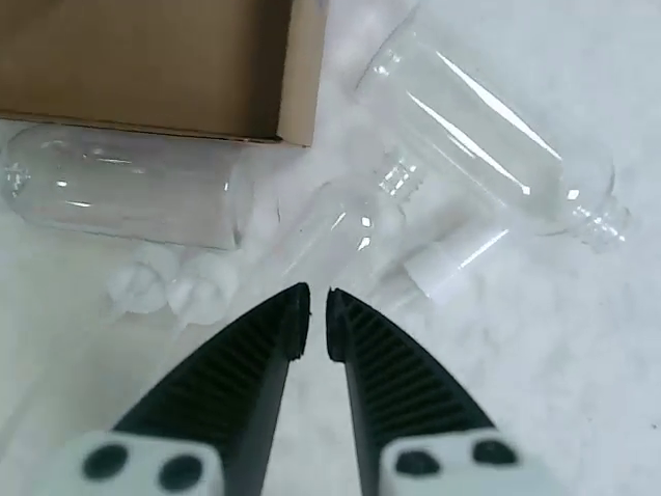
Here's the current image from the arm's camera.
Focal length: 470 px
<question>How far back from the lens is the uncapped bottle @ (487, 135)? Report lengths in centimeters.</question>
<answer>19.1</answer>
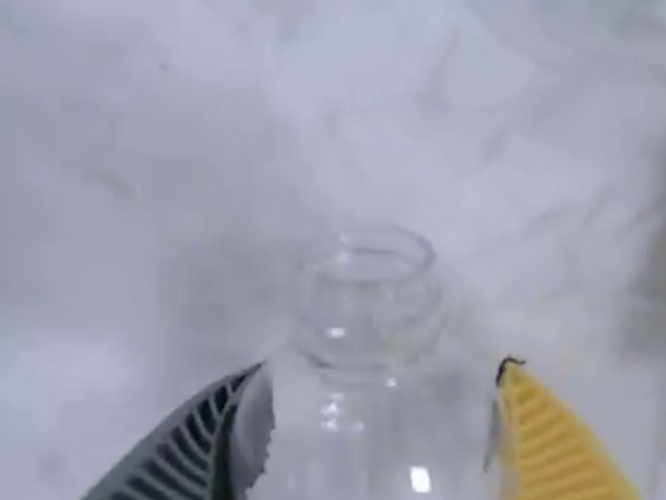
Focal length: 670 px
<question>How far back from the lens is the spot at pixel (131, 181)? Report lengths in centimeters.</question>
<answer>11.8</answer>
